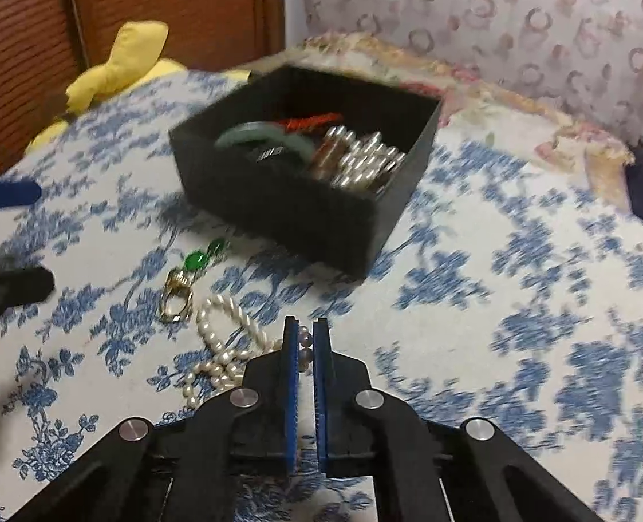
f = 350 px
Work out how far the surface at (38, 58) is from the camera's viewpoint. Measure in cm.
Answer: about 52.0 cm
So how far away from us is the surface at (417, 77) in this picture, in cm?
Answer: about 108.6 cm
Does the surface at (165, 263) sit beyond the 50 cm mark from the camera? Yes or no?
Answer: no
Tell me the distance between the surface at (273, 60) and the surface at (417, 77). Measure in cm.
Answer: about 50.6 cm
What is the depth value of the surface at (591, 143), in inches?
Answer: about 34.5 in
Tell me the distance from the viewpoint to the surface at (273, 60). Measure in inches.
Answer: about 41.4 in
